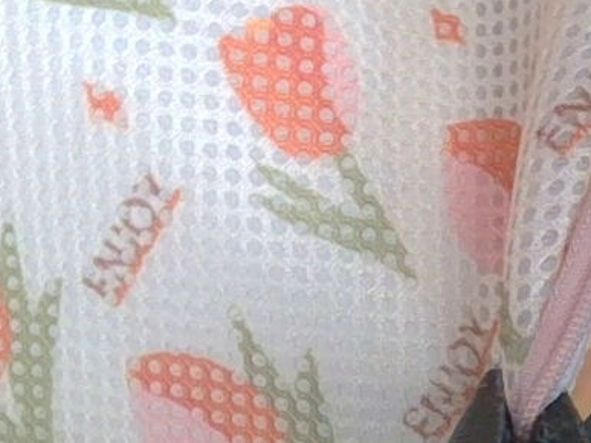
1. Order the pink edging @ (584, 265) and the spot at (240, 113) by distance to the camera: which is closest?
pink edging @ (584, 265)
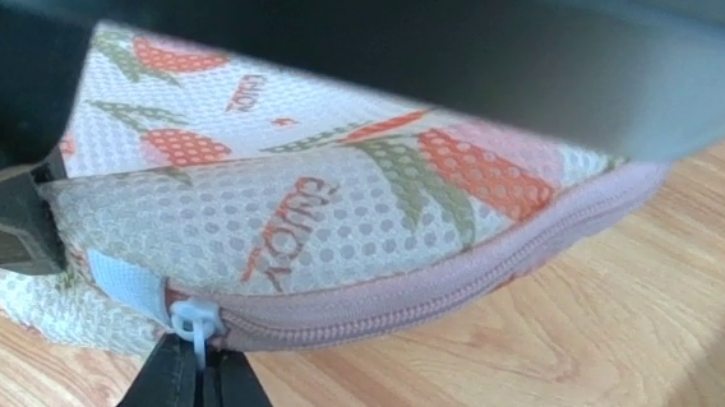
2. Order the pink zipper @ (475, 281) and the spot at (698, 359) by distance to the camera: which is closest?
pink zipper @ (475, 281)
